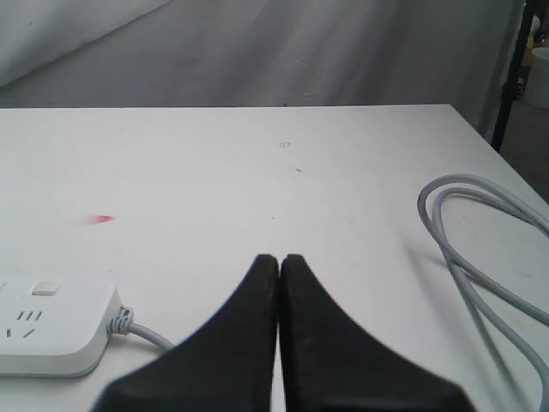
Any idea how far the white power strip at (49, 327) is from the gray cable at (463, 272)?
My estimate is 326 mm.
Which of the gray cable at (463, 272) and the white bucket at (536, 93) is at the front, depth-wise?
Pretty sure it's the gray cable.
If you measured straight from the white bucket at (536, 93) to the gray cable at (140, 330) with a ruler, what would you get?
About 2717 mm.
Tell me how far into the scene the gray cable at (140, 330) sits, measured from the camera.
Roughly 308 mm from the viewpoint.
